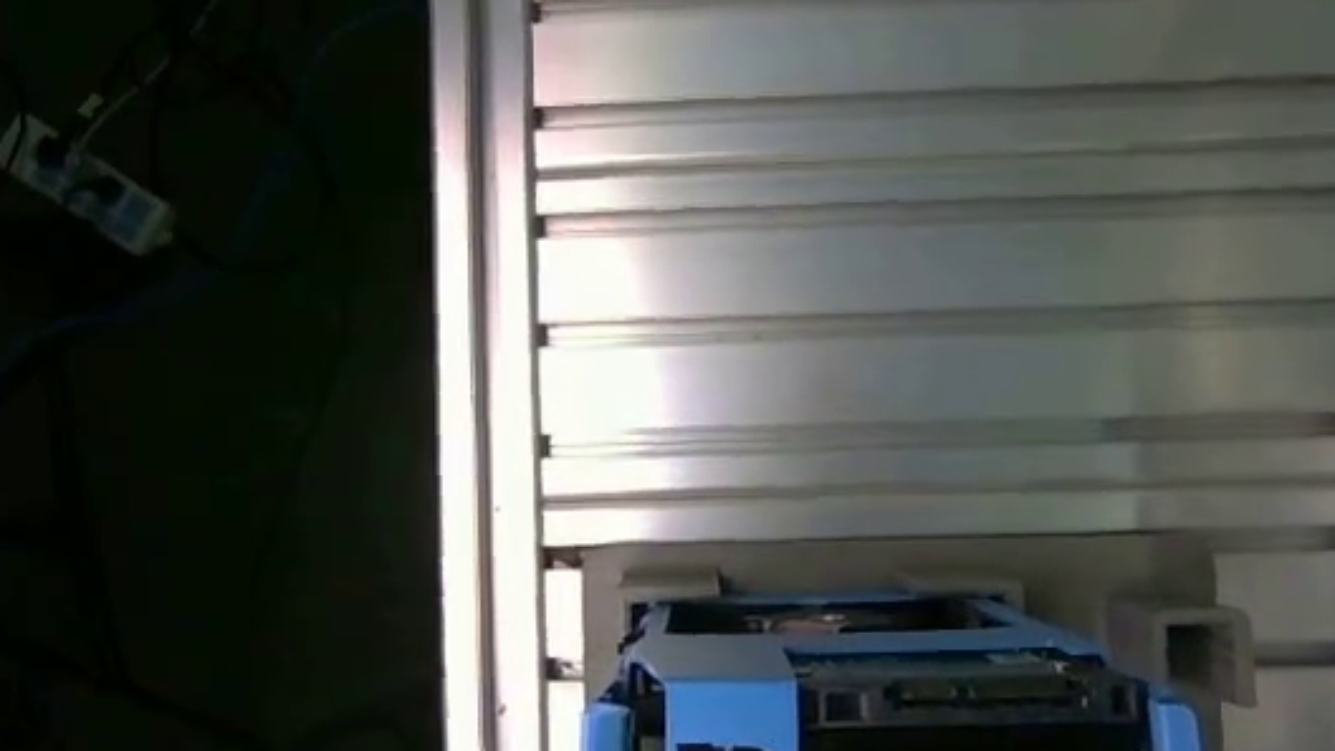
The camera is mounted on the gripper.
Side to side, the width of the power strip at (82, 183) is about 0.077 m.
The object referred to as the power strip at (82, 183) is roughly 0.246 m long.
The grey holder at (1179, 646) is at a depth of 0.327 m.
